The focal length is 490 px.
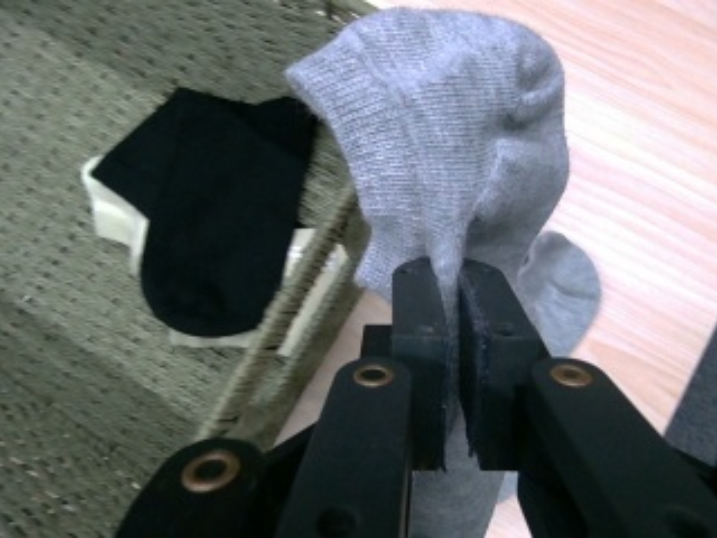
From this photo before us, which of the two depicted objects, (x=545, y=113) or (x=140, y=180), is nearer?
(x=545, y=113)

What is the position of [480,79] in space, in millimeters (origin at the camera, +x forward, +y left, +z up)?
(97, -25, 38)

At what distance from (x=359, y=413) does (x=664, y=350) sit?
27.5cm

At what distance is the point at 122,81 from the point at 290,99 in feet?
0.430

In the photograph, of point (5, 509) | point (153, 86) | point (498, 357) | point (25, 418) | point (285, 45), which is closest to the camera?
point (498, 357)

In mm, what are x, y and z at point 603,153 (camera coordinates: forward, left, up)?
(296, -156, 73)

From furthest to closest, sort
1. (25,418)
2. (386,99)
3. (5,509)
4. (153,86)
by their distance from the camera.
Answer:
(153,86) > (25,418) > (5,509) > (386,99)

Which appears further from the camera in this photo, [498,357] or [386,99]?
[386,99]

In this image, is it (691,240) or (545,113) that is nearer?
(545,113)

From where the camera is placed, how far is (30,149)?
0.353m

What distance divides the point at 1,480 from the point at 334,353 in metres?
0.166

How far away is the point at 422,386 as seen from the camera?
7.9 centimetres

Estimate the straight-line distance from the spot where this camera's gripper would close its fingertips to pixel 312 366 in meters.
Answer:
0.180

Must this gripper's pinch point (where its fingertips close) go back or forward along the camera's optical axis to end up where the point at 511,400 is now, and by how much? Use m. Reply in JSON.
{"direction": "back", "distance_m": 0.033}

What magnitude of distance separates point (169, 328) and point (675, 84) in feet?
1.159

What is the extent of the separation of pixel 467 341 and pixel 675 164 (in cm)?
28.0

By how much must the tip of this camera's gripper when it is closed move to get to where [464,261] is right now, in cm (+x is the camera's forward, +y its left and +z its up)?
(0.5, -0.7, 0.8)

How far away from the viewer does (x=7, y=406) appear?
0.293 m

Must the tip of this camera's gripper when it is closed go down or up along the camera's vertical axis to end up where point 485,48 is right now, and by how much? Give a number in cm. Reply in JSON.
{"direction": "up", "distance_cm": 5.1}

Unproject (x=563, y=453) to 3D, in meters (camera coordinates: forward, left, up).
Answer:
(0.058, -0.026, -0.023)

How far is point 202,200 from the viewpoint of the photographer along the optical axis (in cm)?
29.0

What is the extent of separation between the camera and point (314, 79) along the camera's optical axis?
105mm

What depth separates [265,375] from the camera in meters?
0.197

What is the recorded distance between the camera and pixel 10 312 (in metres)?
0.332

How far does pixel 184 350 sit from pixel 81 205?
4.89 inches

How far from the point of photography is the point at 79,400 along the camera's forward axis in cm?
31.4

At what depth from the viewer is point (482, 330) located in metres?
0.079
